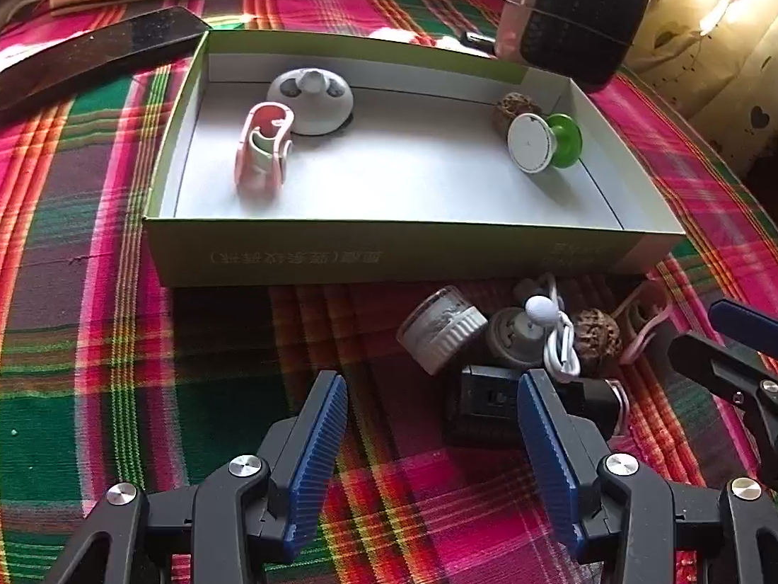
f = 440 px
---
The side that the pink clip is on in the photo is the left.
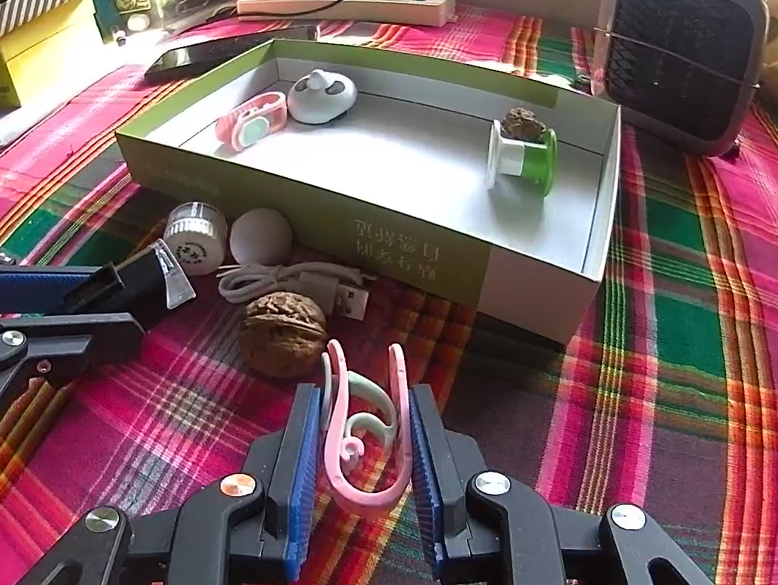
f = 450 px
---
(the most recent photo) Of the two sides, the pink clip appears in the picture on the left.
